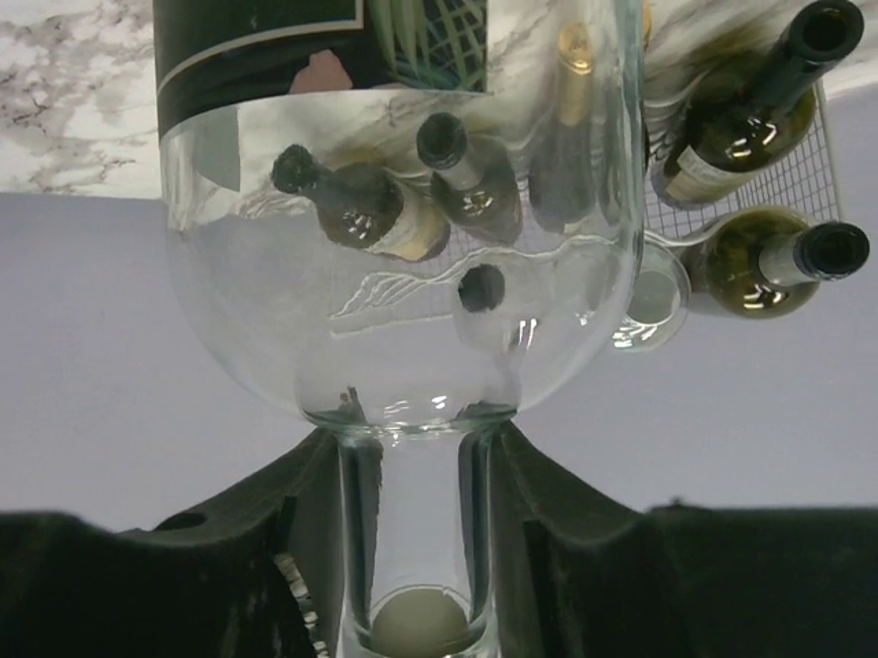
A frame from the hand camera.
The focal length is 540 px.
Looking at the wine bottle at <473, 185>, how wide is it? To fit around the wine bottle at <473, 185>, the fingers should spread 12 millimeters.
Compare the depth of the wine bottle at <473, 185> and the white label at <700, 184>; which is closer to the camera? In the depth comparison of the wine bottle at <473, 185> and the white label at <700, 184>, the closer one is the wine bottle.
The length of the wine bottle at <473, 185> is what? From one end to the other, the wine bottle at <473, 185> is roughly 19 millimeters.
